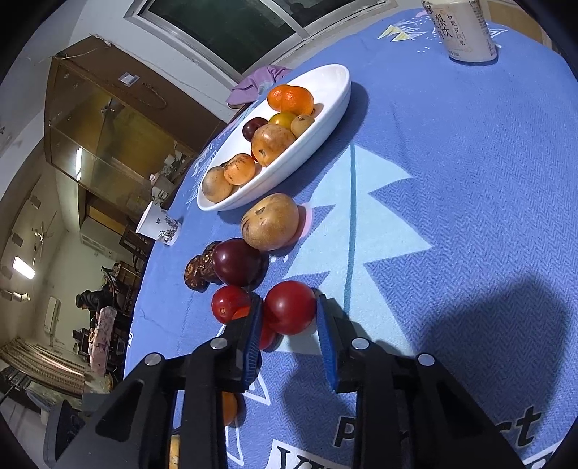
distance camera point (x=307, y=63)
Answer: 387 mm.
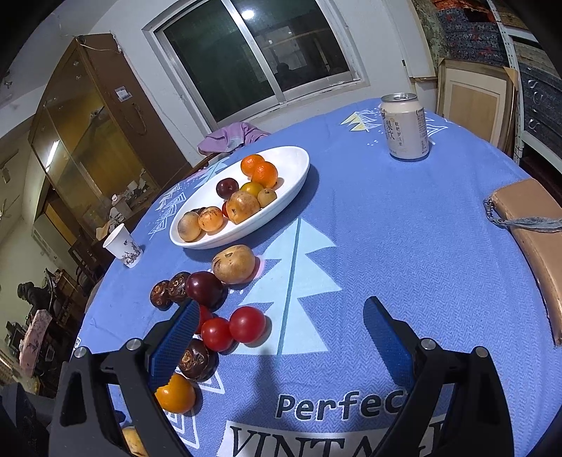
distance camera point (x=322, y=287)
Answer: 184 mm.
